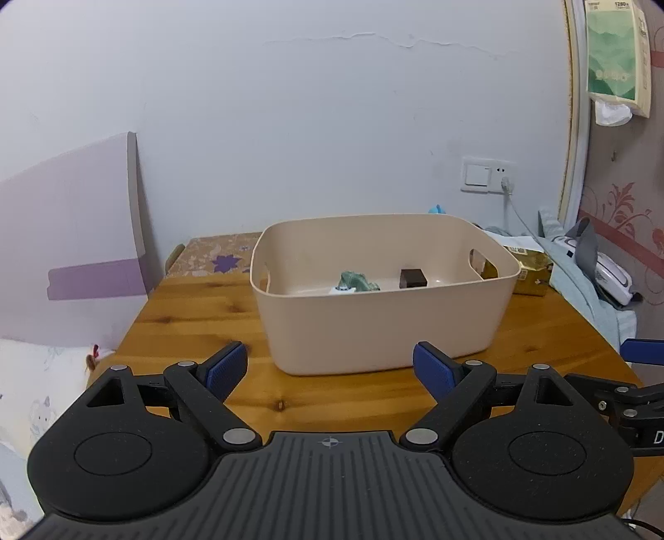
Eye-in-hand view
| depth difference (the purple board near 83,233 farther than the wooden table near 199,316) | 0.14 m |
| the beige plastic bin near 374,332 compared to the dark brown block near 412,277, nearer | the beige plastic bin |
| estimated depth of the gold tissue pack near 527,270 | 0.43 m |
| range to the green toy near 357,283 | 0.41 m |
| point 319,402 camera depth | 0.31 m |
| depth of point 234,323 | 0.43 m |
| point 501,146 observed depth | 0.68 m |
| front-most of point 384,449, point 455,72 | point 384,449 |
